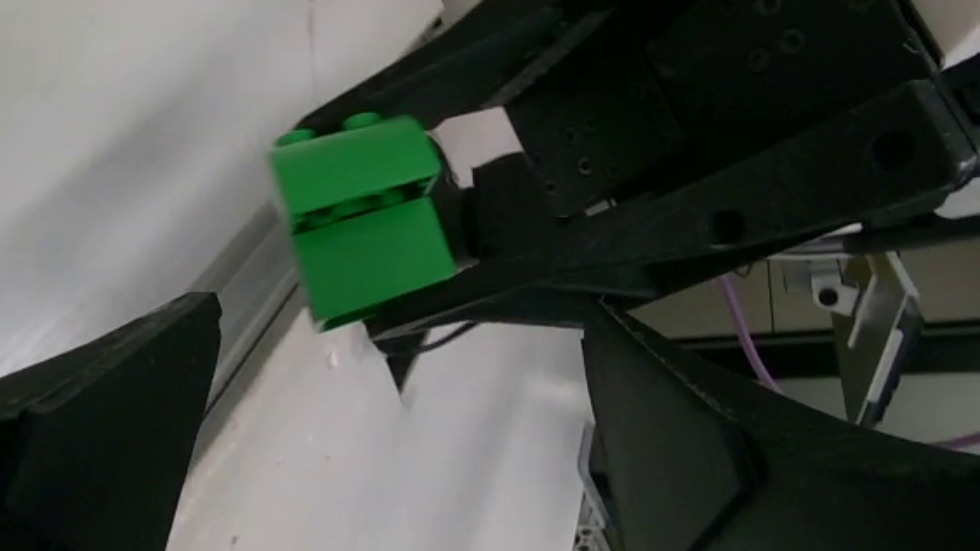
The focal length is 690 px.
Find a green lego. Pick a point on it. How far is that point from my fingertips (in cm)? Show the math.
Where the fingertips would meet: at (396, 315), depth ≈ 14.9 cm
Green lego: at (351, 188), depth ≈ 13.6 cm
Forward = object depth - fingertip depth = 13.6 - 14.9 = -1.3 cm
Right of the fingertips ≈ -0.8 cm
Down from the fingertips ≈ -2.7 cm
Distance = √(forward² + right² + down²) = √((-1.3)² + (-0.8)² + (-2.7)²) = 3.1 cm
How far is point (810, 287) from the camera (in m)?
0.894
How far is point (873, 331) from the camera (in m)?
0.747
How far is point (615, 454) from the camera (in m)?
0.120
